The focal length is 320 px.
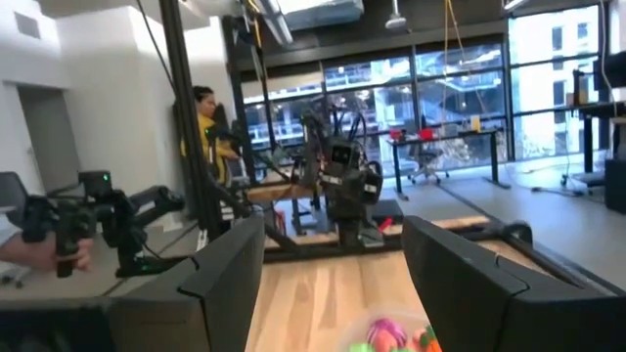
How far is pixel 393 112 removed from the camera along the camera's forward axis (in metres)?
4.498

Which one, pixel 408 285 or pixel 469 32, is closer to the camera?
pixel 408 285

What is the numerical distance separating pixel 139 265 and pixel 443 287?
95.9cm

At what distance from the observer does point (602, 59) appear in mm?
3401

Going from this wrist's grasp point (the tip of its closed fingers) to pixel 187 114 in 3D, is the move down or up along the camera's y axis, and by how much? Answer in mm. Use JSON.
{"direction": "up", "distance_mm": 162}

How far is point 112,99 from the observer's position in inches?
143.54

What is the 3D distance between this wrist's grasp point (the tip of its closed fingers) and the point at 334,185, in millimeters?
545

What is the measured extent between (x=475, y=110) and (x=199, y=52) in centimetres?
373.2

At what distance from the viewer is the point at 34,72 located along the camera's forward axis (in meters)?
3.359

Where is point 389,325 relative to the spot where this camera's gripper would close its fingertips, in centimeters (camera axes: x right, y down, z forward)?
(9.9, 18.9, 33.2)

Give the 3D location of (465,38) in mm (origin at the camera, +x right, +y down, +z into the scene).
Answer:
(2097, -1866, 4314)

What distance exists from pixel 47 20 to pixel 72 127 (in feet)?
3.971

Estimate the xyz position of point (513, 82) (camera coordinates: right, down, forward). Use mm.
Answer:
(2774, -1277, 4346)

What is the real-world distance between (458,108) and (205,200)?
4.431 meters

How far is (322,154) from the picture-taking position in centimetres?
71.1

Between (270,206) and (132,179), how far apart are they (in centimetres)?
269.9

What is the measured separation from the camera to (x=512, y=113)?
4.410 meters

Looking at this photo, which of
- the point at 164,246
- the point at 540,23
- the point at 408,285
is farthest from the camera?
the point at 540,23

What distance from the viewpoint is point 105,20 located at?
3.571 metres

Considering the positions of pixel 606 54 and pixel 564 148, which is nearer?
pixel 606 54

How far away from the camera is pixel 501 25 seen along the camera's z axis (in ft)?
13.974

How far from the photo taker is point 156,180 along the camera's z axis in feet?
12.263

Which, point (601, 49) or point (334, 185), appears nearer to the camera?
point (334, 185)

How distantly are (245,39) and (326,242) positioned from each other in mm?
1828

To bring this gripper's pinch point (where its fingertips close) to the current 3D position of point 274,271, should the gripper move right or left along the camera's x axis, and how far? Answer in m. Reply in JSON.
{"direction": "left", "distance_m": 0.100}

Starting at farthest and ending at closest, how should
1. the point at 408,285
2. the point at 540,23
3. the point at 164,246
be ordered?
the point at 540,23
the point at 164,246
the point at 408,285

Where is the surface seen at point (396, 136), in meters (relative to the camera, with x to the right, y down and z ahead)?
(1.215, -0.557, 4.540)
